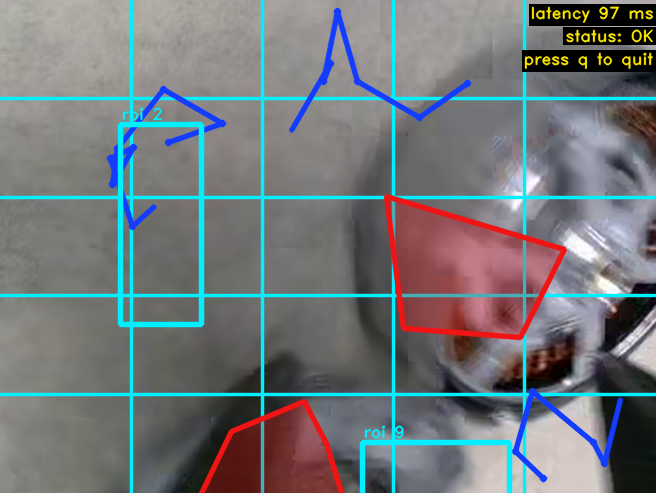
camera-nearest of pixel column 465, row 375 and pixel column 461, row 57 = pixel column 465, row 375
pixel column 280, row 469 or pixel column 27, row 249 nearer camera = pixel column 280, row 469
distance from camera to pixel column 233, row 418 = 82 millimeters
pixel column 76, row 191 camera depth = 119 millimeters
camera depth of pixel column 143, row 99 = 120 millimeters
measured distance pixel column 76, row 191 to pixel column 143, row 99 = 19 millimeters
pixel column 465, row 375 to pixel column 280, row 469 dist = 48 millimeters
